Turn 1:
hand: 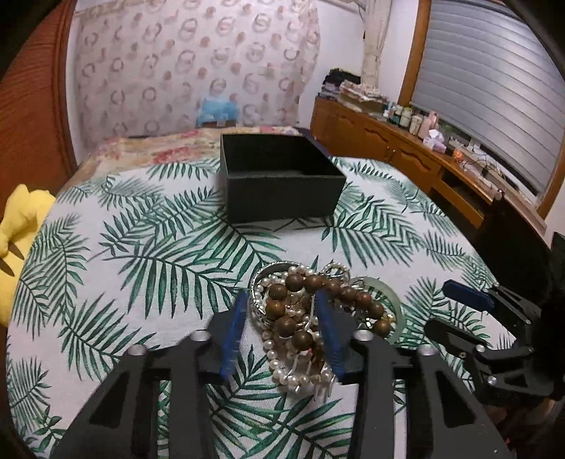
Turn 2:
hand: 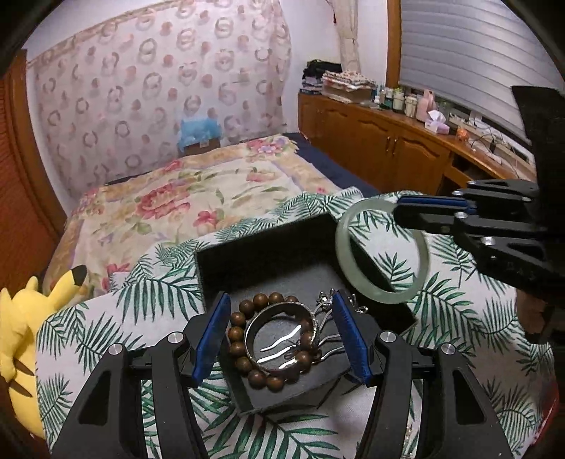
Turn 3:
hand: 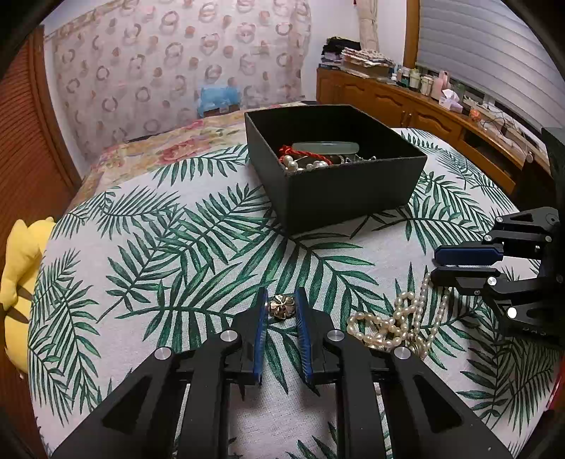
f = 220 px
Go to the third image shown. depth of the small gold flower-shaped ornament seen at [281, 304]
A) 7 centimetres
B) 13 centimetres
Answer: B
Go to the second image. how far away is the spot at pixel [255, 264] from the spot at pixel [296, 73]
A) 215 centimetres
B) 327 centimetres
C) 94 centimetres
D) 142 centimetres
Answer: A
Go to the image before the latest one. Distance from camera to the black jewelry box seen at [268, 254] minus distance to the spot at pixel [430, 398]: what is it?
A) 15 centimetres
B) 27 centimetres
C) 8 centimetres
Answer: A
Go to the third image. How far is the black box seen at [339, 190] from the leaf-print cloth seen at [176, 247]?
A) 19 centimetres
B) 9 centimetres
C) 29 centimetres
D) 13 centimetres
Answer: D
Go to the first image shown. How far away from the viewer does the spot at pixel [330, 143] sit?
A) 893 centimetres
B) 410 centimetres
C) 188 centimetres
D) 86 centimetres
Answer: C
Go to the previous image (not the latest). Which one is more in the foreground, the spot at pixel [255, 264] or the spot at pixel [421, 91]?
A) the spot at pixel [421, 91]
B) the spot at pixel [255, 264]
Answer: B
